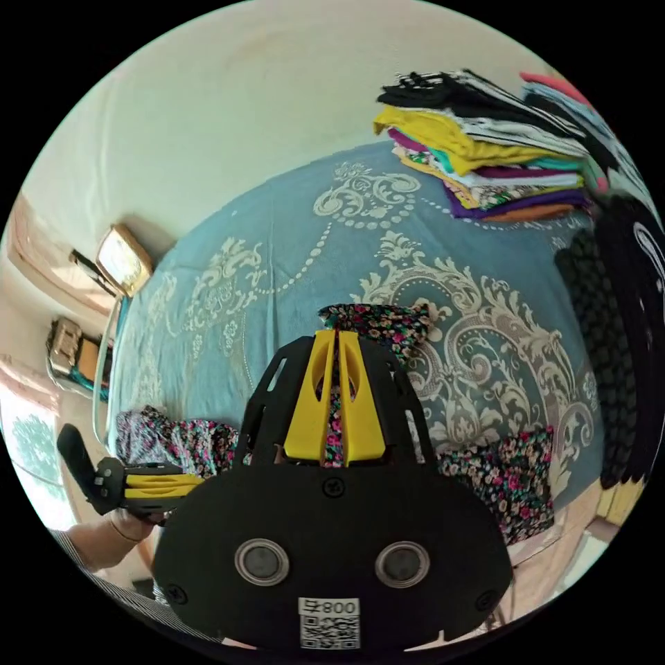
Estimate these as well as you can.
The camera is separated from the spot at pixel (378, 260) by 271 millimeters.
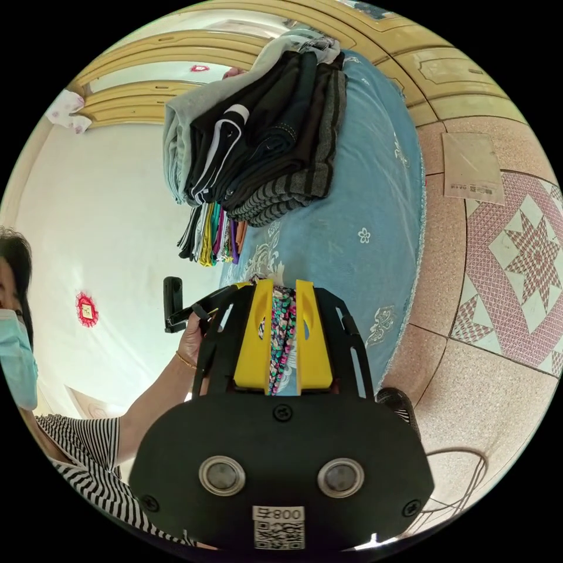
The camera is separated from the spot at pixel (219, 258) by 723 millimeters.
